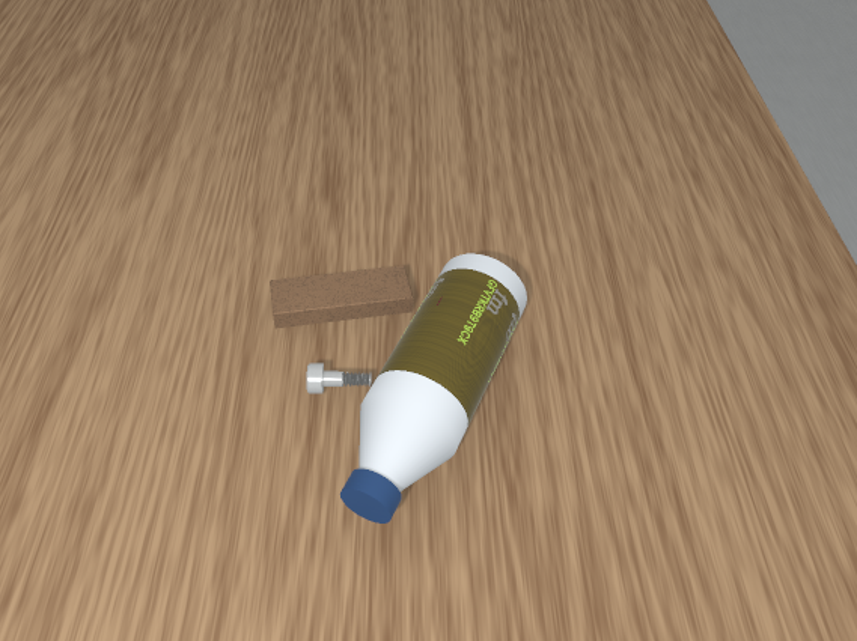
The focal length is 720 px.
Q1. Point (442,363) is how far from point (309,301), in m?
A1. 0.12

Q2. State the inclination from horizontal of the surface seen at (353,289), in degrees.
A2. 0

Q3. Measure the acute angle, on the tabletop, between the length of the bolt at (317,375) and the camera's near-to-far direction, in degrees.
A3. 84

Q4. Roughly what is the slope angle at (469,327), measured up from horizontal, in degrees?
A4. 19

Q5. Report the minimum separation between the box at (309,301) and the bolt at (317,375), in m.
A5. 0.04

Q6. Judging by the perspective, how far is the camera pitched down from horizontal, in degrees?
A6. 49

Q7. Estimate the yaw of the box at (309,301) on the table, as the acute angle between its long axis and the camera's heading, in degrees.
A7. 74

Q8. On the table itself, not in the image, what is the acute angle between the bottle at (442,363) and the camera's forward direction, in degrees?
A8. 19

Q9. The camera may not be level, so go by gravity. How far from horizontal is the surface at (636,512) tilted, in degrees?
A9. 0

